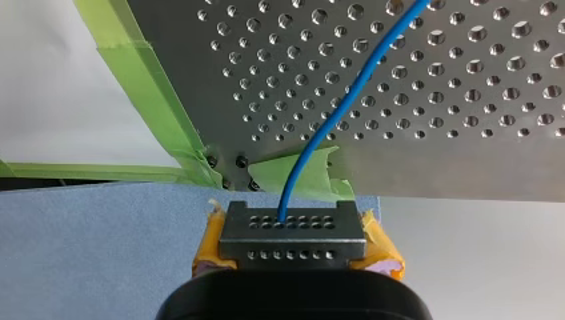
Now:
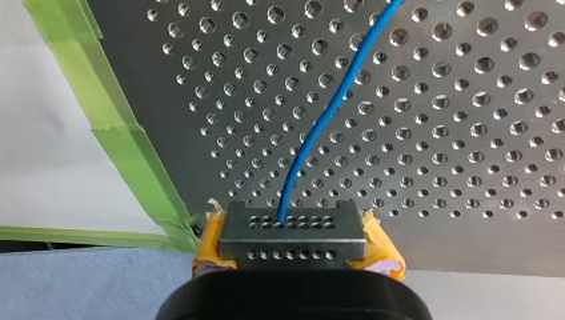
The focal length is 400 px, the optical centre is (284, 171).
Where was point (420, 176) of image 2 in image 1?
[452, 88]
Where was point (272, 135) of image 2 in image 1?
[289, 45]
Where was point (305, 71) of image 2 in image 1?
out of view
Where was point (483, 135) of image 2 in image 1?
[527, 34]
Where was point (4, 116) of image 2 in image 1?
[6, 38]
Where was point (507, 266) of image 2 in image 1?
[540, 190]
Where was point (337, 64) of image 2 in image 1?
out of view
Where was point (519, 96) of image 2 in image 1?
out of view
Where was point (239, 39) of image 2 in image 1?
out of view
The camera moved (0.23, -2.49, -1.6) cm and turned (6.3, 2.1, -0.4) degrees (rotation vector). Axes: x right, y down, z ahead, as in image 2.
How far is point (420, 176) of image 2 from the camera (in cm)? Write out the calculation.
Same point in image 1: (452, 88)
Lens distortion: small
Corrected for the turn = (452, 88) rotated by (-6.3, -2.1, 0.4) degrees = (433, 135)
Parallax in y = 135 - 176 = -41 px
Pixels from centre = 135 - 171 = -36 px
Depth = (focal length · move down - pixels from centre · move ahead) / parallax = (400 · (-2.49) - (-36) · (-1.6)) / (-41) = (-996 - 57.6) / (-41) = -1053.6 / (-41) = 25.7 cm
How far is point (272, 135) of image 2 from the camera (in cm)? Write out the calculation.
Same point in image 1: (289, 45)
Lens distortion: small
Corrected for the turn = (289, 45) rotated by (-6.3, -2.1, 0.4) degrees = (275, 92)
Parallax in y = 92 - 135 = -43 px
Pixels from centre = 92 - 171 = -79 px
Depth = (focal length · move down - pixels from centre · move ahead) / parallax = (400 · (-2.49) - (-79) · (-1.6)) / (-43) = (-996 - 126.4) / (-43) = -1122.4 / (-43) = 26.1 cm
